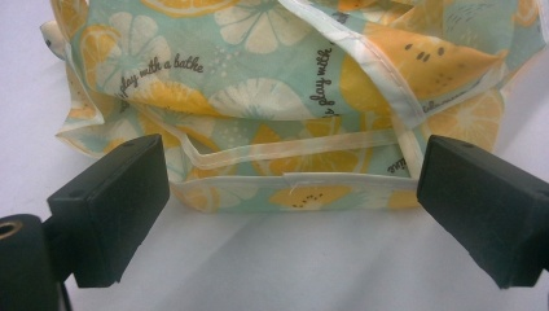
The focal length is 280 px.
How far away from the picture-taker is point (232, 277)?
0.384ft

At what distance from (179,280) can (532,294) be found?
0.454 feet

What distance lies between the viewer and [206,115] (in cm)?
12.9

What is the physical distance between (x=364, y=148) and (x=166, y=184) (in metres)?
0.091

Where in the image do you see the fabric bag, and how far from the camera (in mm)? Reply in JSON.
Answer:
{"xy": [272, 97], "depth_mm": 107}

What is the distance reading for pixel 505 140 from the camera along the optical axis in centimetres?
13.9

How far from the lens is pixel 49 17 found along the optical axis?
0.243m

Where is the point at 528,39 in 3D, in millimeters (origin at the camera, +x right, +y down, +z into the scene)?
(110, -50, 120)

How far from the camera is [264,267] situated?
4.66 inches

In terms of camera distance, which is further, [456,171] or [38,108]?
[38,108]

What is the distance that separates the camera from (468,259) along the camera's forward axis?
0.113 m

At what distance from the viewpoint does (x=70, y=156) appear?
0.509 ft

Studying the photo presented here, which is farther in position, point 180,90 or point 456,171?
point 180,90

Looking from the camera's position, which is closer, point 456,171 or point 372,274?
point 456,171

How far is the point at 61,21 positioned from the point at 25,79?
0.091 m

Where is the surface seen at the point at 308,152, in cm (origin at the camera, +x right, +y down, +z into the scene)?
(1.6, -0.2, 13.1)

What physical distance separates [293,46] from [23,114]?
180mm

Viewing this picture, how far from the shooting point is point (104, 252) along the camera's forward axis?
0.065 metres
